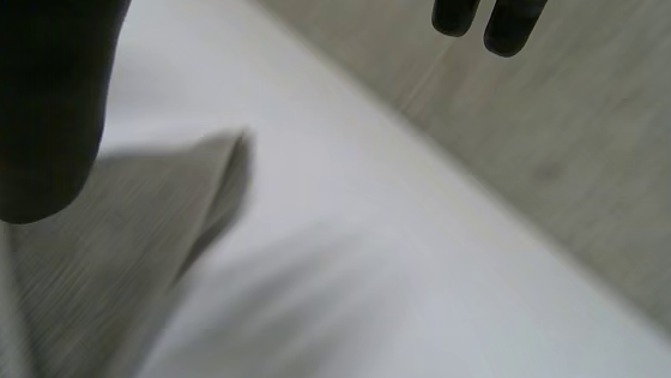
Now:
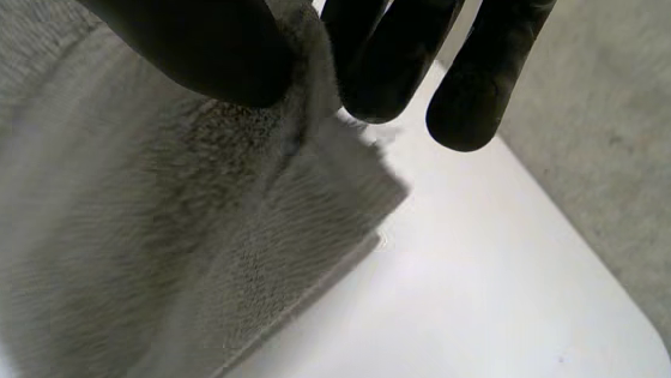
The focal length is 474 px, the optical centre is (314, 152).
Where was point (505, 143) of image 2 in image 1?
[595, 282]
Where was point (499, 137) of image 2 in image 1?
[587, 276]
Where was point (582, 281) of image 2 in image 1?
out of view
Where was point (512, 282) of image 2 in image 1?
out of view
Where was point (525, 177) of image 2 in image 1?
[632, 319]
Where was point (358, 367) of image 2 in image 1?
out of view
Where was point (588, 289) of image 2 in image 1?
out of view
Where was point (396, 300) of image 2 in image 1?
out of view
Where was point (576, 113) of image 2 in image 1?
out of view
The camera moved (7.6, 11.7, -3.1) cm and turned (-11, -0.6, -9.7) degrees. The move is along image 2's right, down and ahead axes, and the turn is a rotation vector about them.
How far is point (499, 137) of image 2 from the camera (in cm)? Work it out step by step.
In image 1: (587, 276)
Lens distortion: small
With the camera's turn undone = (587, 276) rotated by (11, 0.6, 9.7) degrees = (566, 226)
Parallax in y = 226 - 137 = 89 px
Pixels from centre = 226 - 152 = 74 px
Depth = (focal length * move down - pixels from centre * move ahead) / parallax = (474 * 11.7 - 74 * (-3.1)) / 89 = (5545.8 - (-229.4)) / 89 = 5775.2 / 89 = 64.9 cm
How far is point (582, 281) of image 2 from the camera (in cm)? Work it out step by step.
In image 1: out of view, so can't triangulate
Depth by eye ≈ 52.2 cm
